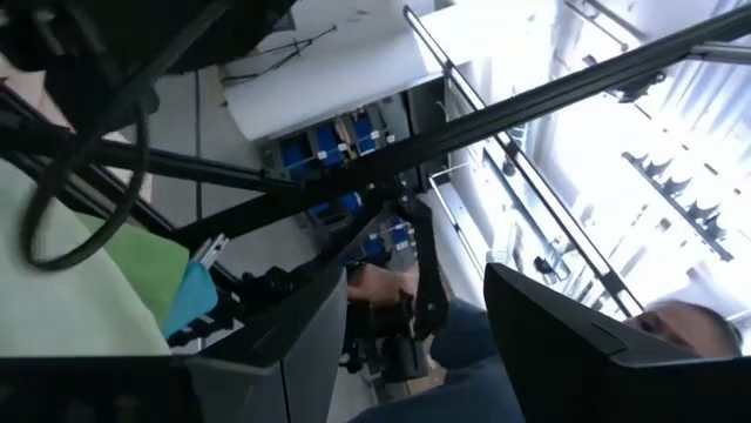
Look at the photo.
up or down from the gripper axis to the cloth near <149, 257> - down
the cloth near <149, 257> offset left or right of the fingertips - 27.5 cm to the left
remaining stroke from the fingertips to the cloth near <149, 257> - 29.4 cm
